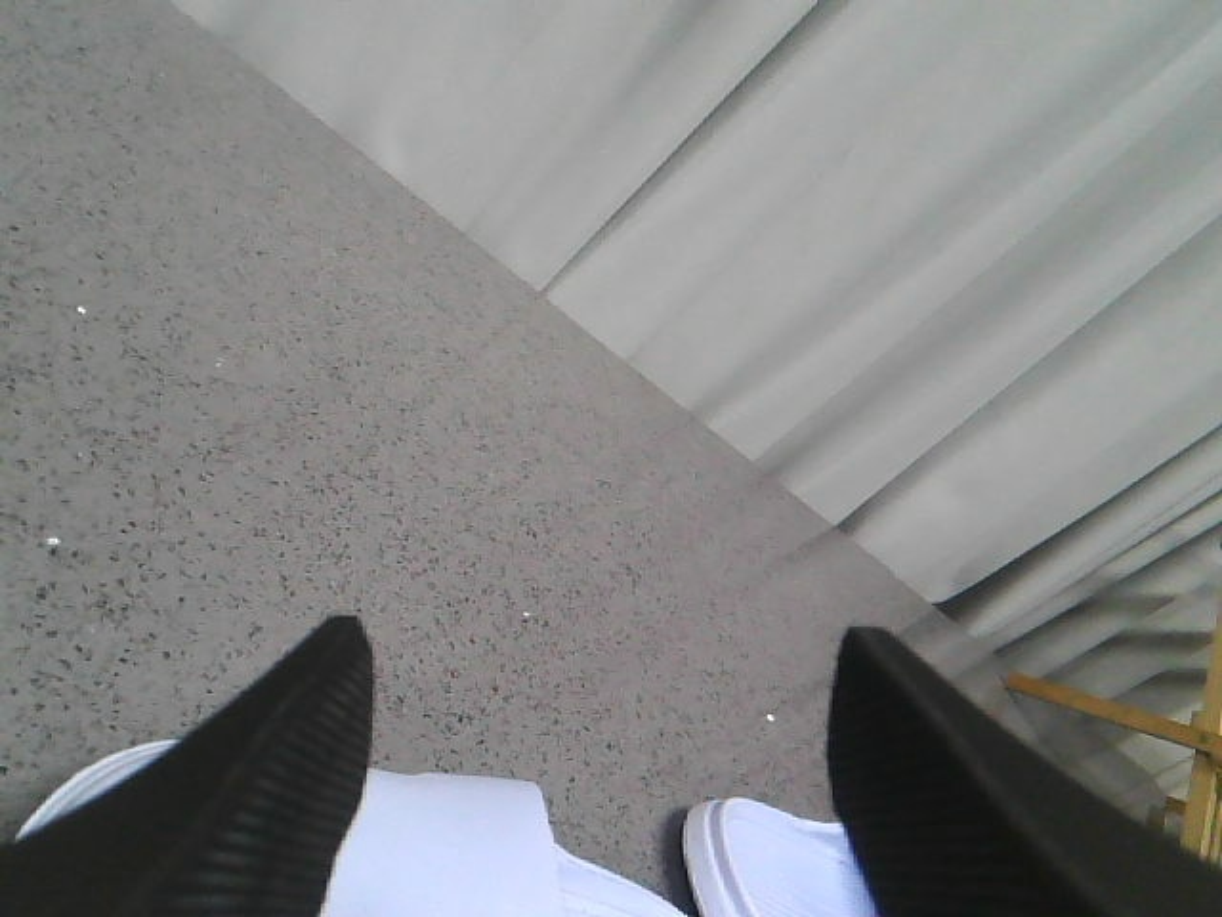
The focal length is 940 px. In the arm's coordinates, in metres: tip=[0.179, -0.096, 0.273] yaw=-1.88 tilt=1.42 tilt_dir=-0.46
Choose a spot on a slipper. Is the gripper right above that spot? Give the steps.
Slipper: pixel (760, 860)
Going straight down, the gripper lands: below the picture
Offset right in the picture ≈ 0.230 m
Offset up in the picture ≈ 0.145 m
Picture right, in the arm's axes = (cos(yaw), sin(yaw)) = (cos(-1.88), sin(-1.88)) = (-0.304, -0.953)
Picture up, in the arm's axes = (-sin(yaw), cos(yaw)) = (0.953, -0.304)
Move = offset right × picture right + offset up × picture up = 0.230 × (-0.304, -0.953) + 0.145 × (0.953, -0.304) = (0.068, -0.263) m
Goal = tip + move = (0.179, -0.096) + (0.068, -0.263) = (0.247, -0.359) m
Distance to move = √(0.068² + (-0.263)²) = 0.272 m
Lined up (within 0.02 m)? 0.272 ≥ 0.02, so no
